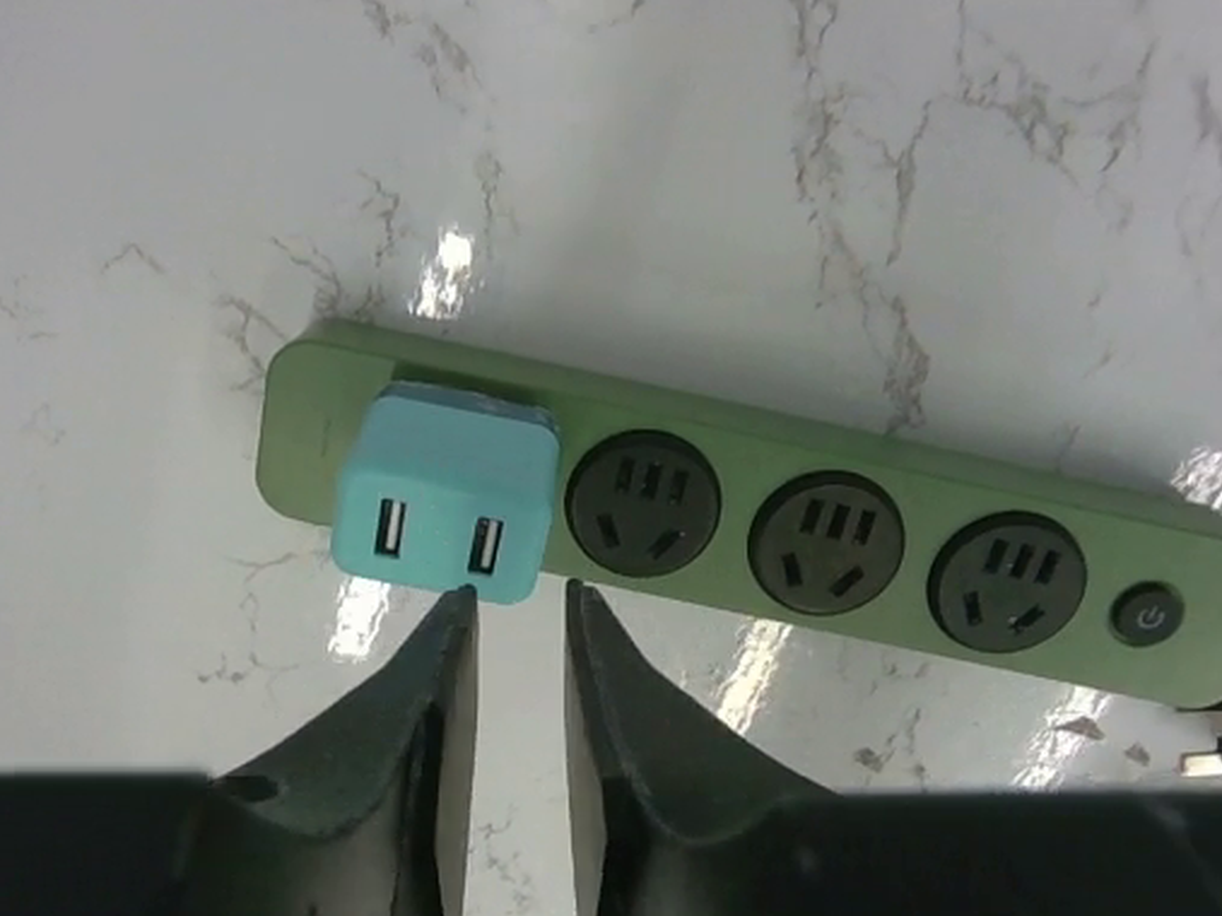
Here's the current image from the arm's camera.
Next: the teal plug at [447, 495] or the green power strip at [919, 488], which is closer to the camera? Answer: teal plug
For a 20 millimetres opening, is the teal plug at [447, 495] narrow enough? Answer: no
